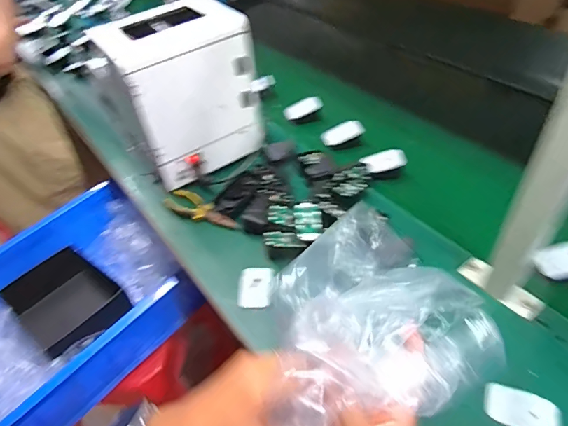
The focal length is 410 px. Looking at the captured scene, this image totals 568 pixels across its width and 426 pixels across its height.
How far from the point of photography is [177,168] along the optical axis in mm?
739

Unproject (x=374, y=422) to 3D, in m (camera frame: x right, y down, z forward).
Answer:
(0.069, 0.160, 0.322)

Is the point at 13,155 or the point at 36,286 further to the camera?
the point at 13,155

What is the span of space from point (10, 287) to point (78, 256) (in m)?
0.146

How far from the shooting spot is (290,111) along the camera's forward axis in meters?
0.898

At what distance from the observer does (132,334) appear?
2.452ft

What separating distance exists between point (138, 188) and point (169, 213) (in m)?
0.099

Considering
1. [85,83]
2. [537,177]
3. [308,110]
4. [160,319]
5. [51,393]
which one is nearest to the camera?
[537,177]

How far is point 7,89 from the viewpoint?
45.97 inches

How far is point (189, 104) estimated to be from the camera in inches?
27.25

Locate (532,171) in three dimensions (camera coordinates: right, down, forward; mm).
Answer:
(259, -44, 435)

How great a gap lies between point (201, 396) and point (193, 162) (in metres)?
0.482

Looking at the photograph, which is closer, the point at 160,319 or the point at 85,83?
the point at 160,319

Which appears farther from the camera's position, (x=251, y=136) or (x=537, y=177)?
(x=251, y=136)

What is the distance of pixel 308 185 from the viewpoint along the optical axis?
754 millimetres

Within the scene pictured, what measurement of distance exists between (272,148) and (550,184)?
47.5 cm

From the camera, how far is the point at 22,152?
126.9 cm

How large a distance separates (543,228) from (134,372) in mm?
732

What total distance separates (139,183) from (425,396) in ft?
2.153

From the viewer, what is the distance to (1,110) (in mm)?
1196

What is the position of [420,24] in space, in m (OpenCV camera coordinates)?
(0.583, -0.810, 1.758)

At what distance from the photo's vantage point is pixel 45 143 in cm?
125.6

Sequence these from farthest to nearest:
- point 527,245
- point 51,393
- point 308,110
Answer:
point 308,110, point 51,393, point 527,245
